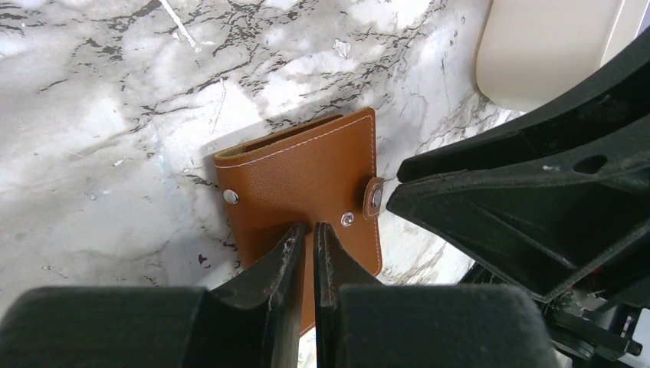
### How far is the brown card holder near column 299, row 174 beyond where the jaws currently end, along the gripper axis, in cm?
1.4cm

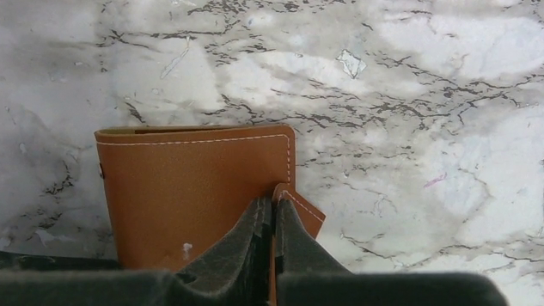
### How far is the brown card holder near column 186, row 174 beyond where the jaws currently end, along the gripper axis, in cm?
1.1cm

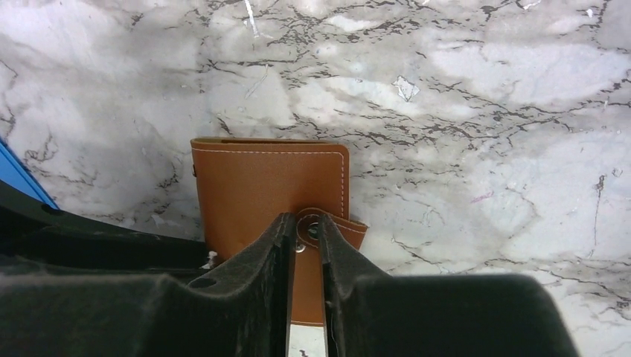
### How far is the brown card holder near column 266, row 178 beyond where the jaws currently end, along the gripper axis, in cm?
1.9cm

